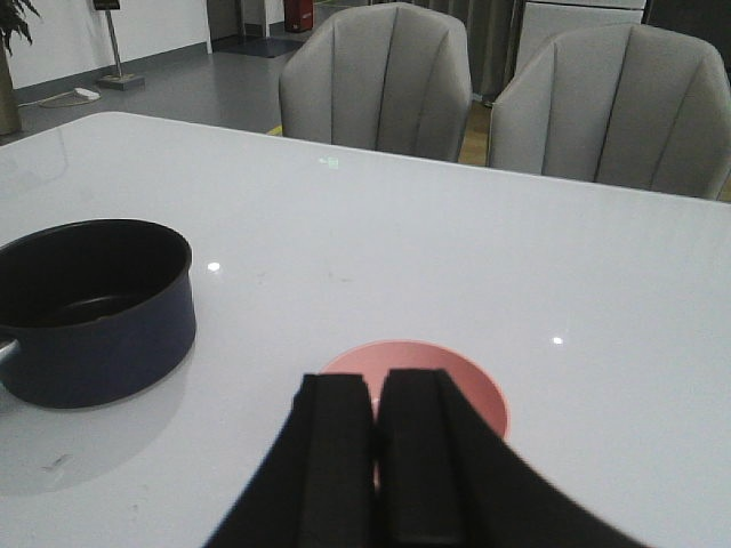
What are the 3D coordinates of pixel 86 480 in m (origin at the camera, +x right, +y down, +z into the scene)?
(-0.186, 0.148, 0.382)

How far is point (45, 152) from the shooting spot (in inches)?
35.81

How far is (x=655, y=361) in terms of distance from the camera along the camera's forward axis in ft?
1.646

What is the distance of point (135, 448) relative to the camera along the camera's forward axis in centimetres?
40.6

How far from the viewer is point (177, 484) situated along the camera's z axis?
0.381 meters

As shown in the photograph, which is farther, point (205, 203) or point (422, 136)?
point (422, 136)

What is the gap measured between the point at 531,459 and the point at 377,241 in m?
0.337

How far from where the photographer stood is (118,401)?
0.444 m

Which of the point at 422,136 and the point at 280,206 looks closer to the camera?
the point at 280,206

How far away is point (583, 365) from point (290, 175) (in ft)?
1.702

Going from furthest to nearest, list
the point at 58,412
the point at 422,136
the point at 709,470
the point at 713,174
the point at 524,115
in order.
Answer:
1. the point at 422,136
2. the point at 524,115
3. the point at 713,174
4. the point at 58,412
5. the point at 709,470

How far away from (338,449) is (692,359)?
52.0cm

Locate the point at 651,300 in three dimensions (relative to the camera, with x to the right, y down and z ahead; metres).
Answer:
(0.298, 0.041, 0.583)

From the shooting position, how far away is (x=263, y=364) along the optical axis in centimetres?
48.5

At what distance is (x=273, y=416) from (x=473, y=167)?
23.18 inches

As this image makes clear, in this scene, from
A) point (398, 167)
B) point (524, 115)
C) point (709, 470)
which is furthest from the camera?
point (524, 115)

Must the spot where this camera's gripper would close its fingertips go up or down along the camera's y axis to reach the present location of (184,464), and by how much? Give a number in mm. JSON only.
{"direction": "down", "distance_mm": 110}

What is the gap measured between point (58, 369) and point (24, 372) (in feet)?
0.103

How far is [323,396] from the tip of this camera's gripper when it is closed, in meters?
0.020

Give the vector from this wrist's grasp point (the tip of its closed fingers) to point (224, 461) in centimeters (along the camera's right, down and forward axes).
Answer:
(-10.0, 10.9, 28.1)

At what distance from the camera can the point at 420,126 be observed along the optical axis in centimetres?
131.9

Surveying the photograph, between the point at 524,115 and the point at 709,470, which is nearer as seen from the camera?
the point at 709,470

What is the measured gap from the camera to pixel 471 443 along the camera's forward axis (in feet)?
0.282

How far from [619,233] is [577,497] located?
42.2 cm

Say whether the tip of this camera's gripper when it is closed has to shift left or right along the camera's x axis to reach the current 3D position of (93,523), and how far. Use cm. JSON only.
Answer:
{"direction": "left", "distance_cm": 17.1}

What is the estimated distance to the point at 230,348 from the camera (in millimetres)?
502

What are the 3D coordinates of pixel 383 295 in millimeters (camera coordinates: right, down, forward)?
(22, 35, 581)
